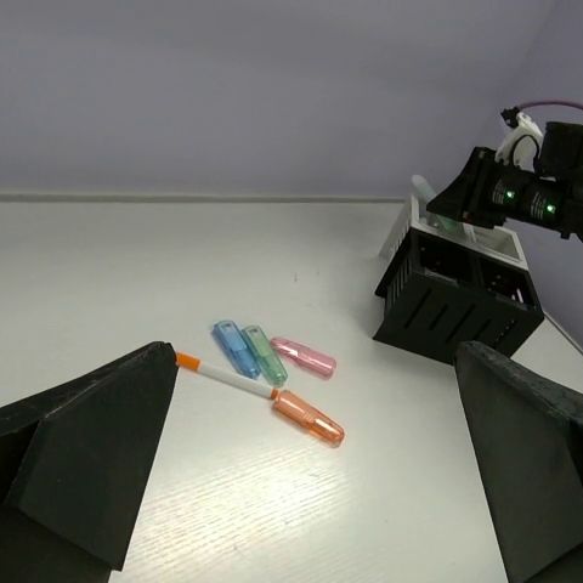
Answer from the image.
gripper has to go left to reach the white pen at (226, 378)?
Yes.

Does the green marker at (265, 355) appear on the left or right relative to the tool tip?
Left.

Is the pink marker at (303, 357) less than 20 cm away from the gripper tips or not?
No.

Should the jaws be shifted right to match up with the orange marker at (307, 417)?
No.

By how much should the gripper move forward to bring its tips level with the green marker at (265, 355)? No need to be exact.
Approx. 22 cm.

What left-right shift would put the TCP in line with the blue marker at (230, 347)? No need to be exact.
Left 11 cm.

